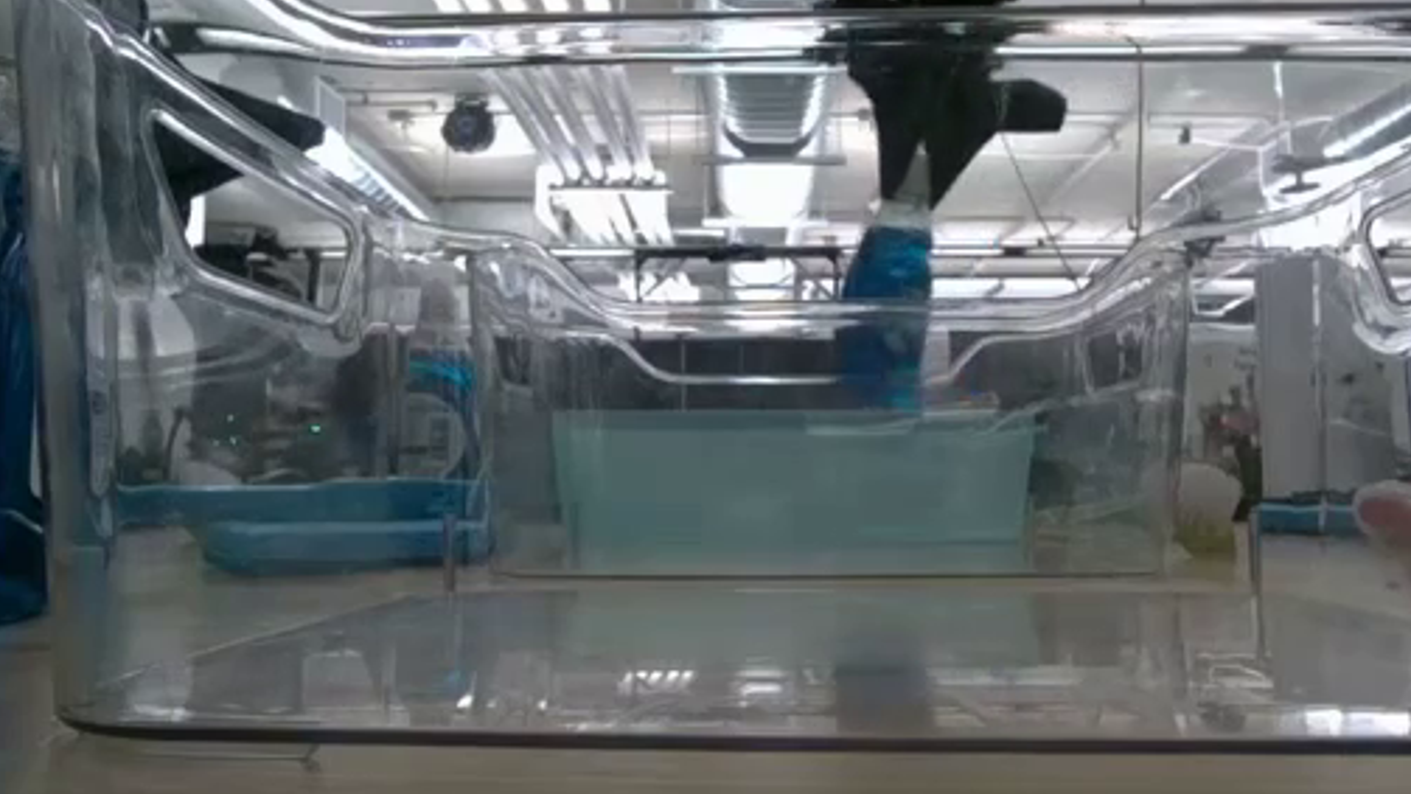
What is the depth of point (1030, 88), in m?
0.593
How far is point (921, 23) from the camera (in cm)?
56.6
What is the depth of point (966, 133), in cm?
58.6
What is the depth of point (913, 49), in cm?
54.7
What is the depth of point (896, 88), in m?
0.567
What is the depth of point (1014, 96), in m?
0.616
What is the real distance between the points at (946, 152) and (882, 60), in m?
0.078
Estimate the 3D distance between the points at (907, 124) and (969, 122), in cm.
5.4
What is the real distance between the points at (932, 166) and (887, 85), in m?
0.066
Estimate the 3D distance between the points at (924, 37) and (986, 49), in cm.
3.9
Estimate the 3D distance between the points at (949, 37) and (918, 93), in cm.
3.9
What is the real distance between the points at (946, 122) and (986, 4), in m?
0.076
